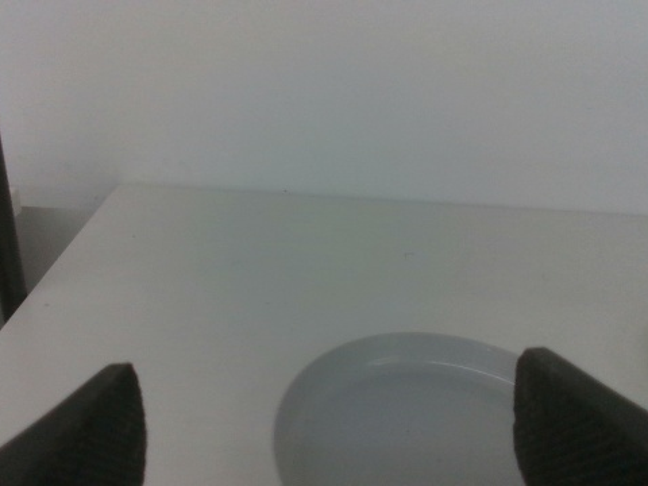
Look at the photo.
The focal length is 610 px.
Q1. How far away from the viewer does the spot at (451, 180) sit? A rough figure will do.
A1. 63 cm

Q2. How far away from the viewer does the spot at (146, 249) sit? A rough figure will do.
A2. 52 cm

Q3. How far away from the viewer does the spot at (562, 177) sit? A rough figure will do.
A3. 63 cm

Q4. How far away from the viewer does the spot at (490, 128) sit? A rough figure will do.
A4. 61 cm

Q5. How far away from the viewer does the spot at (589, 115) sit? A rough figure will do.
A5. 60 cm

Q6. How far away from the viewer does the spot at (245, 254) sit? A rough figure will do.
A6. 52 cm

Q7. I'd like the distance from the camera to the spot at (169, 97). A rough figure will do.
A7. 59 cm

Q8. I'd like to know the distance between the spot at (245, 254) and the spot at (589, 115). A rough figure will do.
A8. 36 cm

